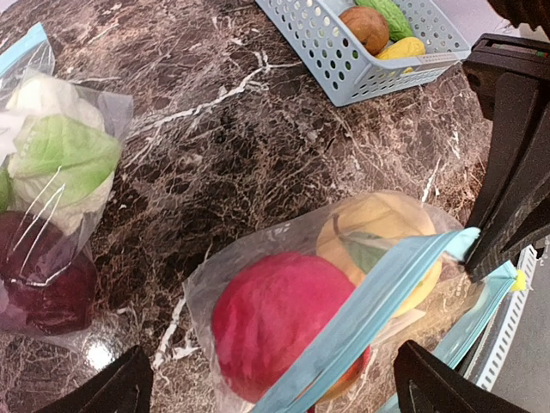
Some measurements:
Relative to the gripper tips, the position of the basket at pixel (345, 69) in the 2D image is higher.
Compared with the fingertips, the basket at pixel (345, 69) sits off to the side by 7 cm to the right.
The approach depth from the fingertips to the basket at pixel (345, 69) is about 21 cm.
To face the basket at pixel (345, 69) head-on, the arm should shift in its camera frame up.
